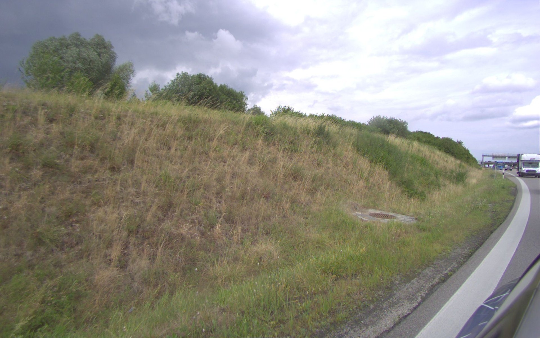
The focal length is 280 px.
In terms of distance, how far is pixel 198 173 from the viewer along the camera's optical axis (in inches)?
296

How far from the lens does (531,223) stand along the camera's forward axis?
709 centimetres

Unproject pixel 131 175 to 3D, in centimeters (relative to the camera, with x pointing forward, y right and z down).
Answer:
(631, -304, 20)

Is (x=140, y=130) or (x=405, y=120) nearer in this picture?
(x=140, y=130)

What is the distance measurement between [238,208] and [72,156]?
12.2 ft

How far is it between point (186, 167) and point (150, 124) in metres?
1.95

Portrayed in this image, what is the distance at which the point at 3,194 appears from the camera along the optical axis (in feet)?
15.4

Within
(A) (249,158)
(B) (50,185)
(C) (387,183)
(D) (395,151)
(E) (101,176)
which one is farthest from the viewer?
(D) (395,151)

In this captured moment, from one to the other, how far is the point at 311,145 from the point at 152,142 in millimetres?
7642

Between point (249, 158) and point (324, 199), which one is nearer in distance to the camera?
point (324, 199)

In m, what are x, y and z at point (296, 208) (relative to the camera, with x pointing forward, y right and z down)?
(8.02, 0.86, 1.17)

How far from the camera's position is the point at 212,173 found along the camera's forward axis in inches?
304

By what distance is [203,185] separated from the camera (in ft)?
23.3

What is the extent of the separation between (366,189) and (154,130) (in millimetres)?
8629

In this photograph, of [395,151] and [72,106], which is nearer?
[72,106]

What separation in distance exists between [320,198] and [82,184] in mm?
6245

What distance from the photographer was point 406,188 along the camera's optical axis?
46.2ft

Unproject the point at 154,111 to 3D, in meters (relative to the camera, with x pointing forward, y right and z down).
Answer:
(9.34, -3.74, -1.76)

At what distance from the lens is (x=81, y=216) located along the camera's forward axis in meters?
4.92

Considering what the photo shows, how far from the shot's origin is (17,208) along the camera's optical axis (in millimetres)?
4493

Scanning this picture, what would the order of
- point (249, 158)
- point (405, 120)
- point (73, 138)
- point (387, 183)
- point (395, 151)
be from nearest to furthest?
point (73, 138) < point (249, 158) < point (387, 183) < point (395, 151) < point (405, 120)

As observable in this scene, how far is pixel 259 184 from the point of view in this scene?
842cm

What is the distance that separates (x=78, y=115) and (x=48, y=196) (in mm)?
3069
